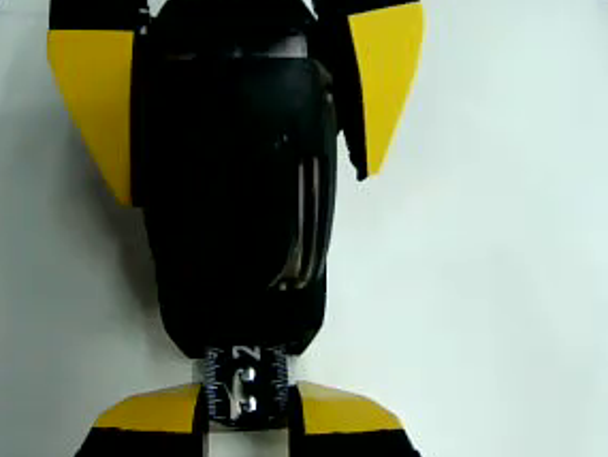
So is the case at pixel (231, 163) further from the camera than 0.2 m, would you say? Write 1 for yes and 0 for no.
0
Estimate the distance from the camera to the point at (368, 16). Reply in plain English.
Its depth is about 0.099 m.
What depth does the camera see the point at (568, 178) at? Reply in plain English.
Somewhere near 0.191 m.
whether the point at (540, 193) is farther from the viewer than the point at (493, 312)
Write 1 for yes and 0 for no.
1
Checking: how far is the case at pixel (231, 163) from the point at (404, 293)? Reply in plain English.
It's about 0.088 m.
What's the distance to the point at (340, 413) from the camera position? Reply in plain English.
Its depth is about 0.094 m.
